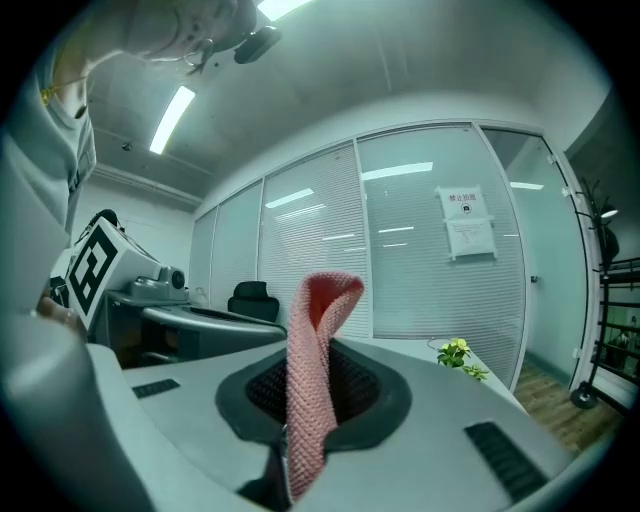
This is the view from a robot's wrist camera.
Question: Which is farther away in this picture, point (299, 331) or point (309, 194)? Answer in a sentence.
Answer: That would be point (309, 194).

Question: Point (205, 161) or point (323, 209), farther from camera? Answer in a sentence.
Answer: Point (205, 161) lies farther out.

Question: Which one is farther, camera-wise: point (385, 189) or point (346, 167)? Tell me briefly.
Answer: point (346, 167)

Question: What's the z-distance of point (227, 137) from the camera? Measure in mm. Answer in a sentence.
Answer: I'd estimate 1916mm.

Question: Let me check the distance from point (385, 189) to point (309, 194). Measure in mm. Tell me briefly.
Answer: Best guess: 625mm.

